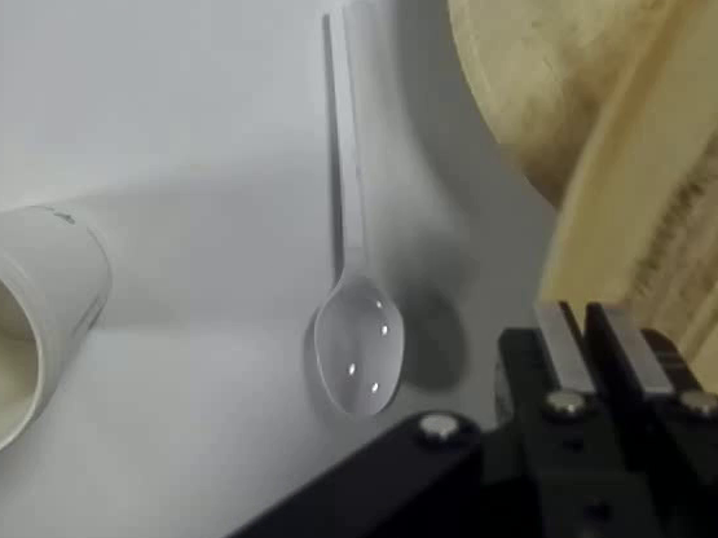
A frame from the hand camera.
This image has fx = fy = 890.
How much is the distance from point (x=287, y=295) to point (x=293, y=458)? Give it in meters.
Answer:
around 0.075m
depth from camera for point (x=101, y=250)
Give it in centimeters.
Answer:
around 36.6cm
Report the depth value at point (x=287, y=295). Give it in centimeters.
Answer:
around 37.5cm
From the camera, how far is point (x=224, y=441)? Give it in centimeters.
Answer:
around 39.5cm
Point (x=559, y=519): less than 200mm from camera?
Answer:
yes
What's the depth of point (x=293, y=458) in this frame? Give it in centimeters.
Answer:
around 39.5cm
